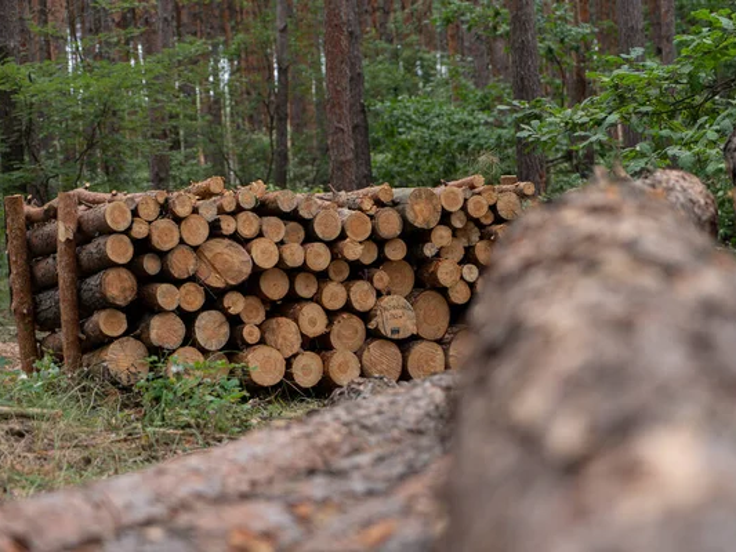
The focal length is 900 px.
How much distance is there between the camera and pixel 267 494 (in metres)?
1.68

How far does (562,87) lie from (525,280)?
1362cm

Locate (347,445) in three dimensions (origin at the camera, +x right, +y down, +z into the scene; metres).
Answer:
(-0.04, 0.36, 1.92)

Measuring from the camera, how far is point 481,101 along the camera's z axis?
14.4 m

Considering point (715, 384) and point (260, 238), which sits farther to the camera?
point (260, 238)

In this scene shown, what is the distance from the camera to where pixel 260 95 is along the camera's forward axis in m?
24.8

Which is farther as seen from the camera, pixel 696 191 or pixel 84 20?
pixel 84 20

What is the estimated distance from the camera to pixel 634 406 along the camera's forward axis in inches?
42.1

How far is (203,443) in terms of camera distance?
17.2 ft

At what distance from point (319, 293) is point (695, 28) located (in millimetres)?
3437

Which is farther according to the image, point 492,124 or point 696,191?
point 492,124

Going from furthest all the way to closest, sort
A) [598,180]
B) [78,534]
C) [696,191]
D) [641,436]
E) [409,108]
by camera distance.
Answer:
[409,108] → [696,191] → [598,180] → [78,534] → [641,436]

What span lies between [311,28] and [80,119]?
14.6 metres

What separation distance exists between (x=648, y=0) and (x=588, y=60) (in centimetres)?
911

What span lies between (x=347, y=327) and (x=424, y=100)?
7.62m

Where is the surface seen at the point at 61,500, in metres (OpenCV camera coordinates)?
(-0.56, 0.41, 1.63)

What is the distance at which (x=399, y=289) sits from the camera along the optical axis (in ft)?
25.4

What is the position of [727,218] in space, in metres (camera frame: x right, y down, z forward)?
(3.25, -0.52, 8.15)

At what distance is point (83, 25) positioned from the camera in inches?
892

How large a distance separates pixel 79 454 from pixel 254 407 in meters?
1.99

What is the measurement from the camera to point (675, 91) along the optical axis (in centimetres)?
624

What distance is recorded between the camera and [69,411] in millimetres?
5467

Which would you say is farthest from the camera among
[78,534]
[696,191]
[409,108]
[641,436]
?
[409,108]
